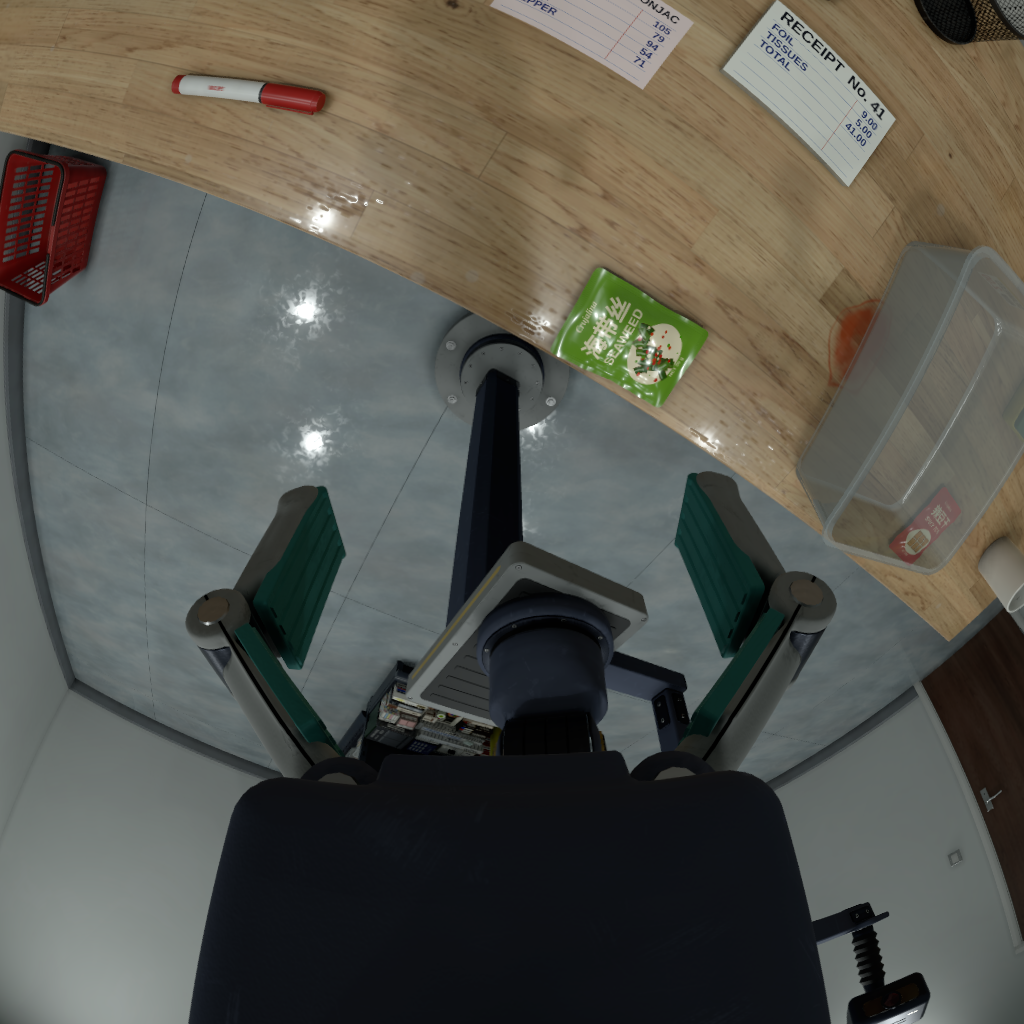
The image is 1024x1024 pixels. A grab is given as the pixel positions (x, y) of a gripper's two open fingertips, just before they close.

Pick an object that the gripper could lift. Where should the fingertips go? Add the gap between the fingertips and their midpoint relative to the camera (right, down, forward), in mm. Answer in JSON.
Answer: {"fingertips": [[240, 113], [255, 69]], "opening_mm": 38, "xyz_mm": [-199, -317, 246]}

